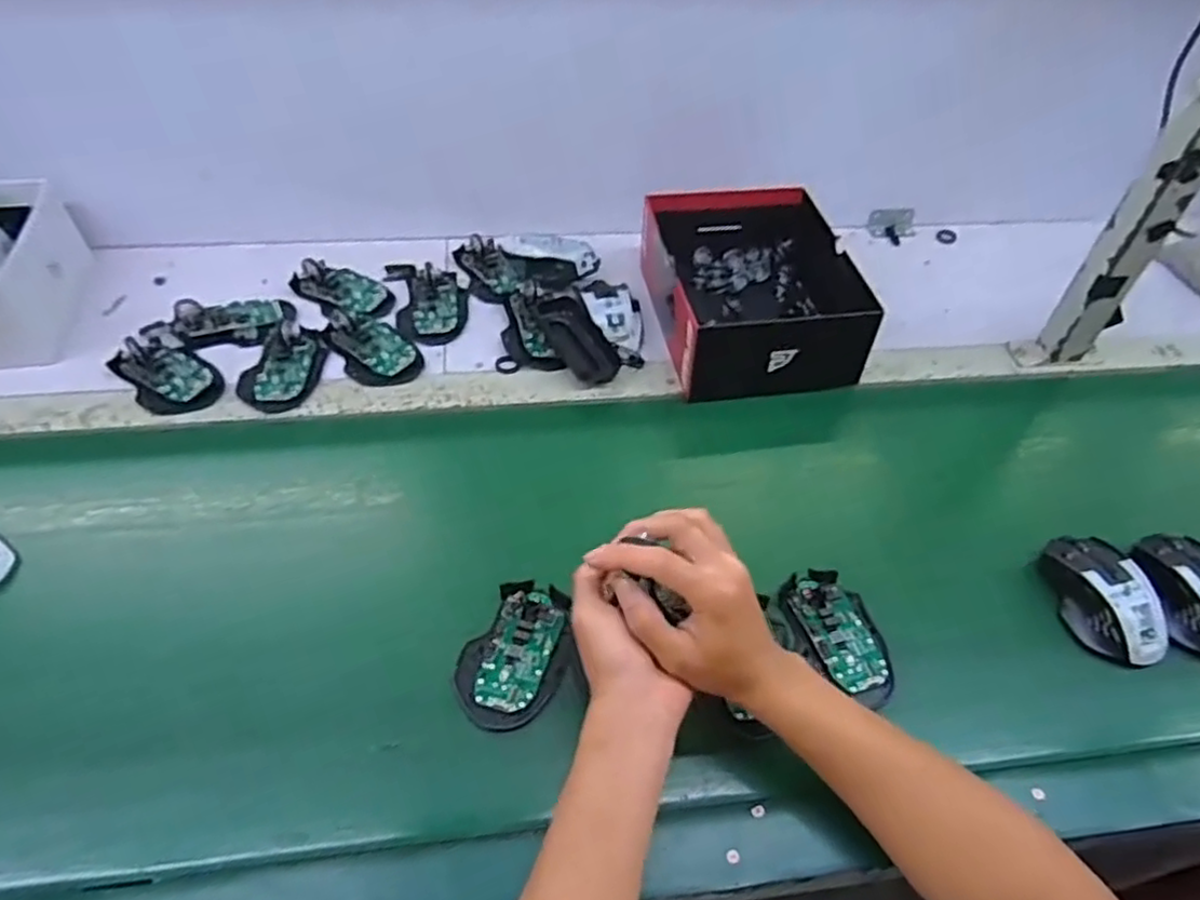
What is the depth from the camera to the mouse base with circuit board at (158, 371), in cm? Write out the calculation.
Edge pixels: (112, 373), (220, 373)
Real size across the line of sight ≈ 10.3 cm
Apparent size = 220 - 112 = 108 px
Focal length ≈ 720 px
Distance from the camera = focal length · real size / apparent size = 720 · 10.3 / 108 = 68.7 cm
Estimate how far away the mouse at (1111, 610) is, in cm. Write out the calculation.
Edge pixels: (1074, 537), (1139, 667)
Real size across the line of sight ≈ 11.8 cm
Apparent size = √((1139 - 1074)² + (667 - 537)²) = 145 px
Distance from the camera = focal length · real size / apparent size = 720 · 11.8 / 145 = 58.6 cm
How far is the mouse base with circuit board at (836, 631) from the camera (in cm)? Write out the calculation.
Edge pixels: (802, 573), (876, 710)
Real size across the line of sight ≈ 12.2 cm
Apparent size = √((876 - 802)² + (710 - 573)²) = 156 px
Distance from the camera = focal length · real size / apparent size = 720 · 12.2 / 156 = 56.3 cm
